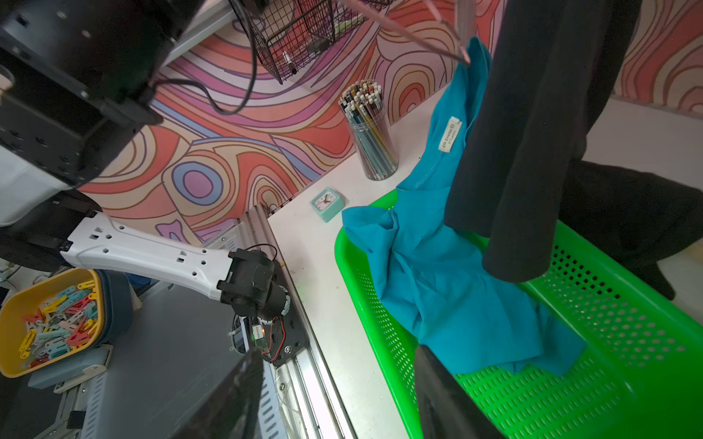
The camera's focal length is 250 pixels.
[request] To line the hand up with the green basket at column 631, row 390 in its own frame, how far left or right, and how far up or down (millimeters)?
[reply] right 314, down 185
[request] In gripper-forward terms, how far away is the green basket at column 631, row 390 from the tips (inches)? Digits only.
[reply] 4.0
